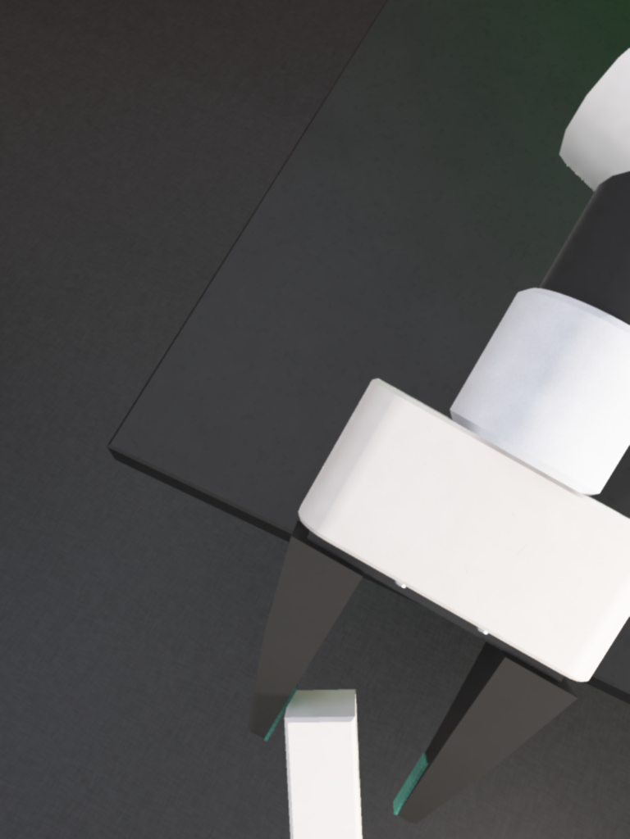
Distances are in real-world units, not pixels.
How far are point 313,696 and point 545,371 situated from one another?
0.515ft

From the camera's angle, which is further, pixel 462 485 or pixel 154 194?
pixel 154 194

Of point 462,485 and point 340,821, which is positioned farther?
point 340,821

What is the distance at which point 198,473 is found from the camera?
1.592ft

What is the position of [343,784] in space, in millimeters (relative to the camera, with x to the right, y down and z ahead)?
(11, 138, 282)

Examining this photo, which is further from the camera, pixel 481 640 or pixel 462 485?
pixel 481 640

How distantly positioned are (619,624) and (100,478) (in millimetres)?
1110

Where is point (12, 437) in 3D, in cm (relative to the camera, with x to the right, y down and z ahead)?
(-52.4, 3.1, 129.6)

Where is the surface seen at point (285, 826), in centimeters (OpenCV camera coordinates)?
(-4.2, 58.6, 107.7)

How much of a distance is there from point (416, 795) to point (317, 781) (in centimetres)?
4.0

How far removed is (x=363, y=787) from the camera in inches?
43.24

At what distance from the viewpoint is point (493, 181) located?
583 millimetres

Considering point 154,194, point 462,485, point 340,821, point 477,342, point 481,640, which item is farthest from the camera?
point 154,194

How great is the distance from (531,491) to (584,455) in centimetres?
2.2

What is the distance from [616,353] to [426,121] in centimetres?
42.0

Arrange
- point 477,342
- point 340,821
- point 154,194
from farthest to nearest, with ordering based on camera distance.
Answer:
1. point 154,194
2. point 477,342
3. point 340,821

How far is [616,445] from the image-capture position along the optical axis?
257 millimetres

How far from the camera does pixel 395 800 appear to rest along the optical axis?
29.7 cm

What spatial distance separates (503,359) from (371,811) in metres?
1.014

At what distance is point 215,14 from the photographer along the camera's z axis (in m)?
1.702

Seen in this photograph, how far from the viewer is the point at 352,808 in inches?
11.14

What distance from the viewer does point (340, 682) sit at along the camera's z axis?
115.4 centimetres

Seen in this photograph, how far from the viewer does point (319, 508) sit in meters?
0.270
